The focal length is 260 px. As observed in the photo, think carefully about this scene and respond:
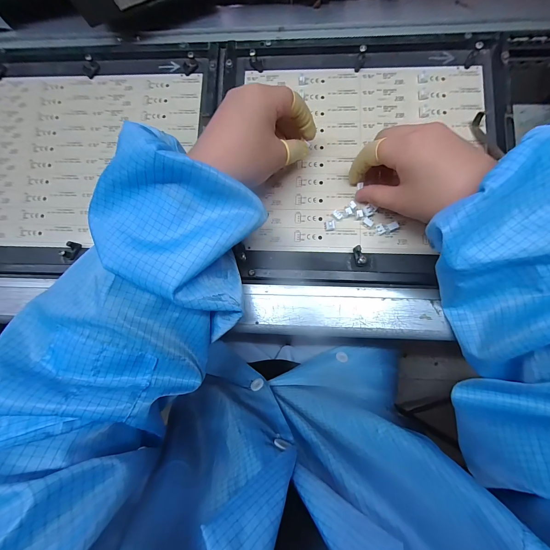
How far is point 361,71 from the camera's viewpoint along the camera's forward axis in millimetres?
292

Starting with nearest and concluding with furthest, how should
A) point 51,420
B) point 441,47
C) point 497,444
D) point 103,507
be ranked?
point 103,507
point 51,420
point 497,444
point 441,47

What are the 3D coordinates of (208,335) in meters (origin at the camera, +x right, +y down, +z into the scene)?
(-0.062, 0.056, 0.242)

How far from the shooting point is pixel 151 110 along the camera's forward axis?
0.994 ft

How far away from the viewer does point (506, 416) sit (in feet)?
0.79

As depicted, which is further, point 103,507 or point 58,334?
point 58,334

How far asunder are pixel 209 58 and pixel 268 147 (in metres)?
0.19

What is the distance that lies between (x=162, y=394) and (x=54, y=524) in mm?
82

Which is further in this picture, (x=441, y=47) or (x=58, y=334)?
(x=441, y=47)

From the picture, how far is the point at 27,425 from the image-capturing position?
17.9 centimetres

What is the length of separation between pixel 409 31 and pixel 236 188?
0.946 ft

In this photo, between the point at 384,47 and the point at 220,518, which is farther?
the point at 384,47

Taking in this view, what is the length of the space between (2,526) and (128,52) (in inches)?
16.75

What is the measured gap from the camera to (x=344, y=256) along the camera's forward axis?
0.890 ft

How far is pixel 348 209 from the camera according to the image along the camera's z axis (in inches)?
10.48

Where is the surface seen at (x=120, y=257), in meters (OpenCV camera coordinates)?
(-0.106, -0.012, 0.180)

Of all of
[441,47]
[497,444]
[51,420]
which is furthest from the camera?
[441,47]

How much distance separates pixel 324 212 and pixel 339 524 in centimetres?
25.6

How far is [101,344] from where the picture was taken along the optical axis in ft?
0.66

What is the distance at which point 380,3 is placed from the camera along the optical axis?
292 mm

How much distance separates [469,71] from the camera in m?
0.28

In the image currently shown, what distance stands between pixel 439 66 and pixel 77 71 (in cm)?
40.9

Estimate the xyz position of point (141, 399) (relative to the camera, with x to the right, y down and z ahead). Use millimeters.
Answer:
(-100, 93, 195)
